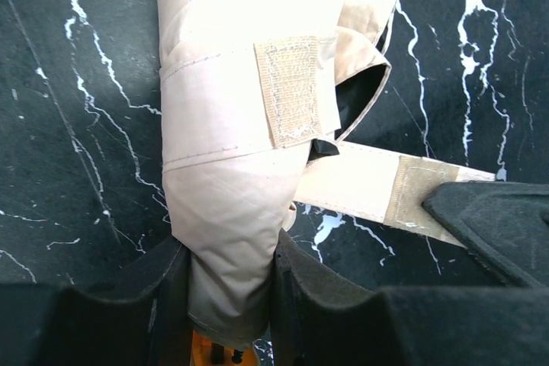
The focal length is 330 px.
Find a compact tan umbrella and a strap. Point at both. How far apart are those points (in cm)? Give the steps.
Compact tan umbrella: at (258, 56), depth ≈ 8.9 cm
Strap: at (370, 183), depth ≈ 13.6 cm
Difference across the image ≈ 6.0 cm
Depth difference = 13.6 − 8.9 = 4.7 cm
Total distance = √(difference across the image² + depth difference²) = √(6.0² + 4.7²) = 7.6 cm
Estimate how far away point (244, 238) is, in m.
0.102
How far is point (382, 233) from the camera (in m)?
0.179
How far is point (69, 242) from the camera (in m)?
0.140
